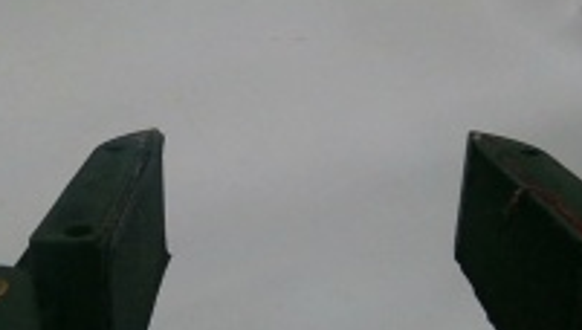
Please report the distance between the lens and the spot at pixel (44, 36). Measure in cm. Tell me briefly. The spot at pixel (44, 36) sits about 31 cm away.
depth from camera for the spot at pixel (424, 206)
Measure in cm. Tell me briefly. The depth is 24 cm.
How much distance lies between the spot at pixel (44, 36) and the spot at pixel (424, 206), point to point? Measure in cm. Tell me briefly. Looks like 21 cm.
From where this photo was taken, how far away is the spot at pixel (470, 224)? Measure in cm. Tell me briefly. About 10 cm.
Is the spot at pixel (389, 204) in excess of 50 cm from the lens? (Y/N) N.
